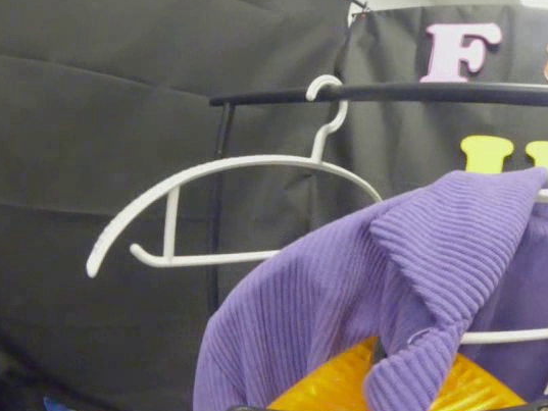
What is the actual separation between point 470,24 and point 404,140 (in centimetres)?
59.7

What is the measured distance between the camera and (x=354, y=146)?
3.467ft

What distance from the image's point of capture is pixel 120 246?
93.1 centimetres

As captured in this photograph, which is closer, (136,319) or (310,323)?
(310,323)

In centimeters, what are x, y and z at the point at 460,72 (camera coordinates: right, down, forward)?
(60.8, -51.7, 88.2)

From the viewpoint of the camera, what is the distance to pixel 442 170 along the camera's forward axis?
896mm

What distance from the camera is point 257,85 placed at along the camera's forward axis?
3.439ft

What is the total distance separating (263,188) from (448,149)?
2.049 ft

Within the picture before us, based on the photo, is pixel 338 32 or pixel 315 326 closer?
pixel 315 326

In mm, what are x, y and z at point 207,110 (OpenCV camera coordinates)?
(-223, -321, 972)

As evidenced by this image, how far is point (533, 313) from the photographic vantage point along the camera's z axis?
151 mm

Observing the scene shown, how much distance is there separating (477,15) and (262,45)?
0.840m

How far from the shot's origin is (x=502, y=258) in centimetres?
10.3

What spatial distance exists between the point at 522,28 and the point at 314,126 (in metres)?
0.904

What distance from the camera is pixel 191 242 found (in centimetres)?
99.5

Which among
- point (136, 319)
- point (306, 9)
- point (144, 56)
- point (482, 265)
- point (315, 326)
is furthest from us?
point (306, 9)

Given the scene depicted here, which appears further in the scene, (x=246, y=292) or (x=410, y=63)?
(x=410, y=63)

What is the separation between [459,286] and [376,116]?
1.064 m

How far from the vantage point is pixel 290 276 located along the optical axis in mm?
148

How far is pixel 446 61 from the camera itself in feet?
3.022

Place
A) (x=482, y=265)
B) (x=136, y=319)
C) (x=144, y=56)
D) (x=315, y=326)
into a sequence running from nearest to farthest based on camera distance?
(x=482, y=265) < (x=315, y=326) < (x=144, y=56) < (x=136, y=319)

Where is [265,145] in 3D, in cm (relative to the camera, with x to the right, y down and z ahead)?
(-3.3, -22.5, 108.3)

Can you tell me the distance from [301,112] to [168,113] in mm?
488
